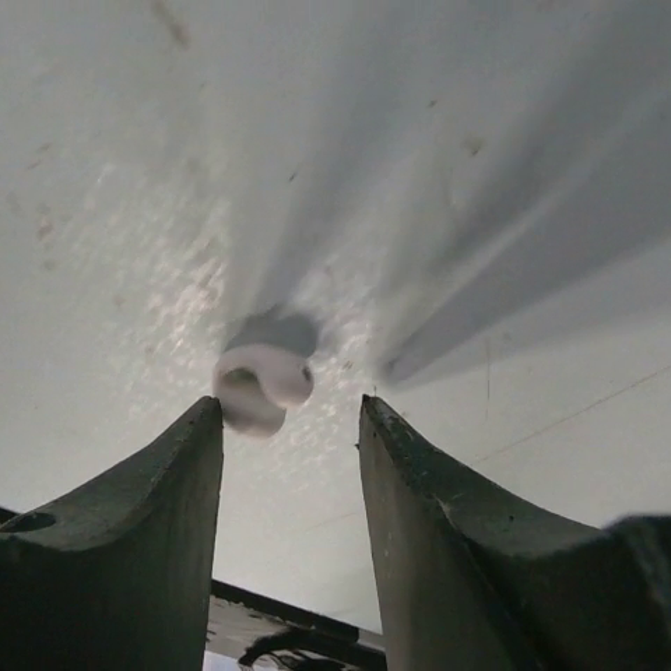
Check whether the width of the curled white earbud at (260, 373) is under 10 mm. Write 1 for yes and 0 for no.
0
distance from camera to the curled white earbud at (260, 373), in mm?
145
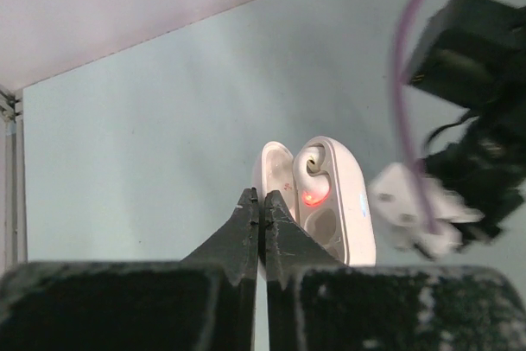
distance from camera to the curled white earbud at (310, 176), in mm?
155
